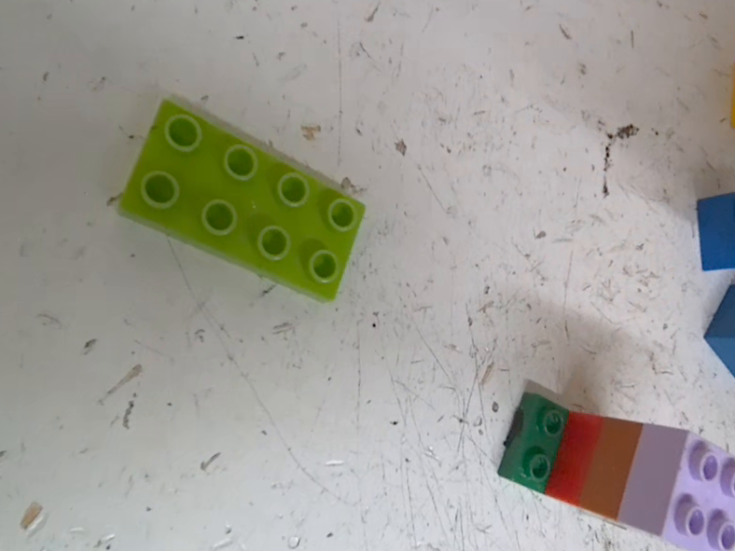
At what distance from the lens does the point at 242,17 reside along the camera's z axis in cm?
20.5

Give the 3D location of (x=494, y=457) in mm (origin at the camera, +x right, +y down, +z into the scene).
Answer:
(48, 64, 225)

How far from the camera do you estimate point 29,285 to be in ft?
0.586

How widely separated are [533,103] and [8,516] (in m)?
0.210

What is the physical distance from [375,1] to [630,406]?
0.179 metres

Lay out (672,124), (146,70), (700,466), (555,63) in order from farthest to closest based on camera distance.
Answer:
(672,124)
(555,63)
(146,70)
(700,466)

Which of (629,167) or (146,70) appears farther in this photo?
(629,167)

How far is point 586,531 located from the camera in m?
0.237

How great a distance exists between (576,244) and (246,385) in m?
0.138

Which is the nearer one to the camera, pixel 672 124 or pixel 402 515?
pixel 402 515

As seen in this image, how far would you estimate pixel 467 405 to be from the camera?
222 mm

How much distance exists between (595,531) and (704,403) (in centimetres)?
8.2

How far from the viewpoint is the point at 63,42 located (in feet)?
0.613

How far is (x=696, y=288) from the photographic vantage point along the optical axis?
0.887ft

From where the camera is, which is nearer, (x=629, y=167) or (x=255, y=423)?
(x=255, y=423)

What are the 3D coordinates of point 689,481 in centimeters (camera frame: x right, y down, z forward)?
(9.7, 5.8, 17.1)

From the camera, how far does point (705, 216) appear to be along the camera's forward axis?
0.270 m

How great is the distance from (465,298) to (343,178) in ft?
0.193

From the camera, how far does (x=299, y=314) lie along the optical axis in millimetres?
204

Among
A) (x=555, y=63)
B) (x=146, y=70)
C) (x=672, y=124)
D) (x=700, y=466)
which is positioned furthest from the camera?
(x=672, y=124)

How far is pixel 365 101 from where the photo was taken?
21.7 centimetres

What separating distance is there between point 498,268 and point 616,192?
0.226ft

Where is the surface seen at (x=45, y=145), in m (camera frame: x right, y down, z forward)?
(-0.083, -0.031, 0.183)
